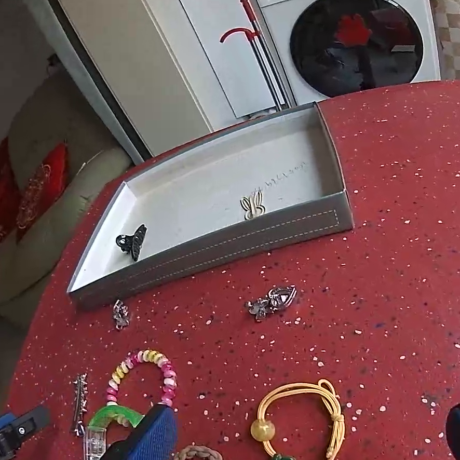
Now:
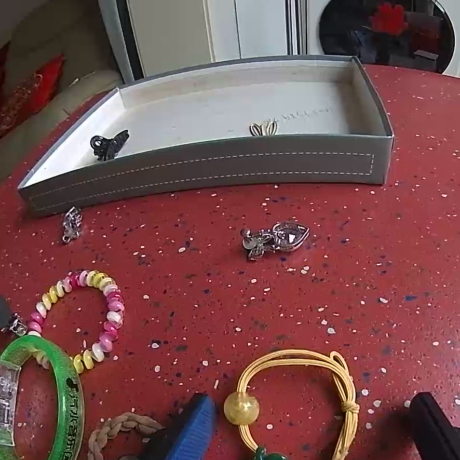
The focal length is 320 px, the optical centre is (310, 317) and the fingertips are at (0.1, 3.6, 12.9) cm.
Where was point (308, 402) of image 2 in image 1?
[309, 418]
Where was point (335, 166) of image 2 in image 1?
[308, 227]
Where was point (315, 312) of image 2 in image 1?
[308, 352]
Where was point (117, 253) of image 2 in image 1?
[162, 332]
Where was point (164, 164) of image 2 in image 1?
[181, 256]
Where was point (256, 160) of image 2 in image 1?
[248, 238]
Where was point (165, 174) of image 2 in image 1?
[183, 263]
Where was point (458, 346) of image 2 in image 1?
[422, 356]
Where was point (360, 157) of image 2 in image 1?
[325, 215]
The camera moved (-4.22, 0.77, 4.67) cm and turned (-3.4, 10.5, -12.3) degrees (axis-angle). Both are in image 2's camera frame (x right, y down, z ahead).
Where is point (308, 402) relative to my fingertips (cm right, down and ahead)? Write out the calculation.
In image 1: (309, 418)
Lens distortion: small
Corrected for the turn = (309, 418) rotated by (3.4, -10.5, 12.3) degrees = (231, 391)
Disparity in x = 231 - 308 = -77 px
Pixels from centre = 231 - 310 = -79 px
Depth = (focal length · move right - pixels from centre · move ahead) / disparity = (320 · (-4.22) - (-79) · 4.67) / (-77) = (-1350.4 - (-368.93)) / (-77) = -981.47 / (-77) = 12.7 cm
Right of the camera = (x - centre x) · depth / focal length = (308 - 310) · 12.7 / 320 = -0.1 cm
Down from the camera = (y - centre y) · depth / focal length = (402 - 317) · 12.7 / 320 = 3.4 cm
Offset = (right, down, depth) - fingertips = (-0.1, 3.4, 12.7) - (0.1, 3.6, 12.9) = (-0.2, -0.2, -0.2) cm
Between the fingers? yes
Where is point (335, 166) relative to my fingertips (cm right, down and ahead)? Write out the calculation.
In image 1: (308, 227)
Lens distortion: significant, but it mostly cancels in the depth
Corrected for the turn = (308, 227) rotated by (3.4, -10.5, 12.3) degrees = (271, 200)
Disparity in x = 271 - 335 = -64 px
Pixels from centre = 271 - 310 = -39 px
Depth = (focal length · move right - pixels from centre · move ahead) / disparity = (320 · (-4.22) - (-39) · 4.67) / (-64) = (-1350.4 - (-182.13)) / (-64) = -1168.27 / (-64) = 18.3 cm
Right of the camera ≈ 1.5 cm
Down from the camera ≈ -9.4 cm
Offset = (right, down, depth) - fingertips = (1.5, -9.4, 18.3) - (0.1, 3.6, 12.9) = (1.4, -13.0, 5.4) cm
Between the fingers? no
